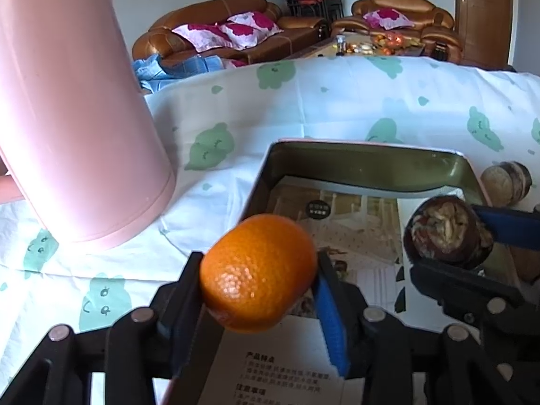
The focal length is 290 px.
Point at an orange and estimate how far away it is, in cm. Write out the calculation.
Pixel: (260, 268)
Edge pixels: (222, 237), (291, 306)
Size in the image = √((291 - 222)² + (306 - 237)²) = 98 px
Real size ≈ 3.4 cm
Depth = focal length · real size / size in the image = 290 · 3.4 / 98 = 10.1 cm
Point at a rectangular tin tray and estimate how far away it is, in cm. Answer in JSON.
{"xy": [367, 165], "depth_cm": 20.6}
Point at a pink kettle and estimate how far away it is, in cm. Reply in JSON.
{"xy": [34, 33], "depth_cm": 12.1}
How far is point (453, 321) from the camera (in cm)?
12.5
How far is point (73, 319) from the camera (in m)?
0.157
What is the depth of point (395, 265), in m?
0.165
